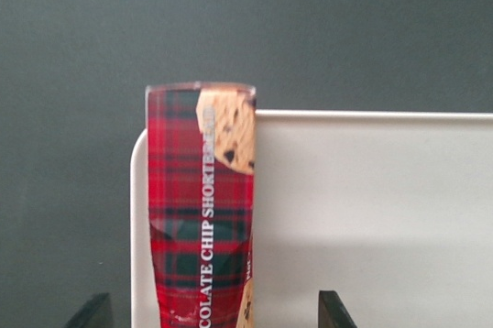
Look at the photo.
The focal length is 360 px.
> Which vertical adjustment, up or down in the camera picture, aims the jaws straight at the box at 202,239?
up
> How far left or right of the fingertips is the box at 202,239? I need it in inches.
0.1 to the left
